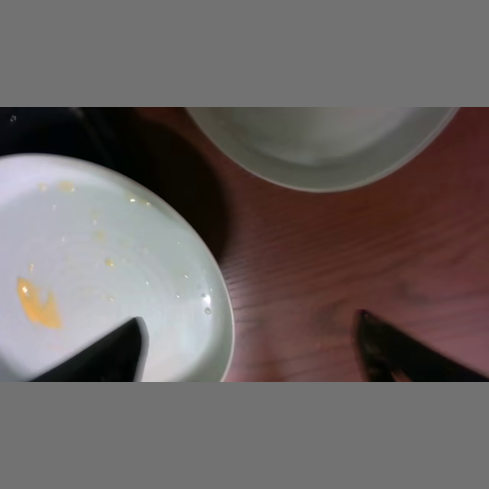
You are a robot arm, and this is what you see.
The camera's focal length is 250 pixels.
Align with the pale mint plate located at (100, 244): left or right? Left.
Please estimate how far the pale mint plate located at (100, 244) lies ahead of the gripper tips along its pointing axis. About 7.4 centimeters.
